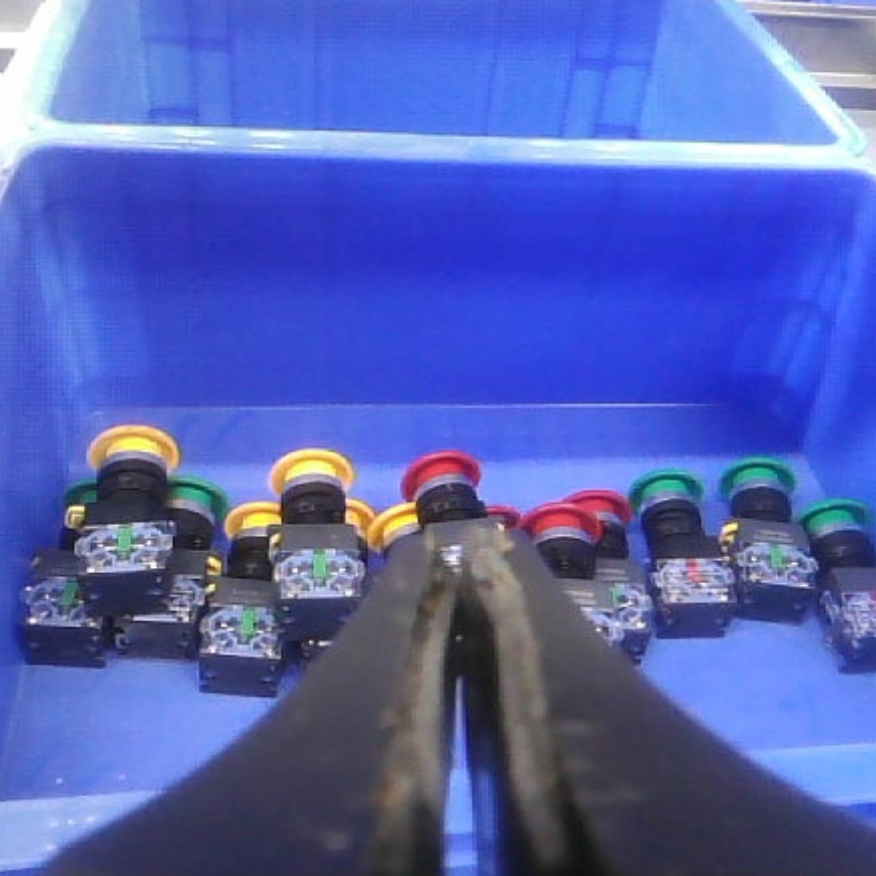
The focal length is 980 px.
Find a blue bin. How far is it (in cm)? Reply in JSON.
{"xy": [199, 31], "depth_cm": 73.1}
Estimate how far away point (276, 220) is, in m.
0.47
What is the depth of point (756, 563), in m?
0.46
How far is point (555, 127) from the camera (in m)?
0.81
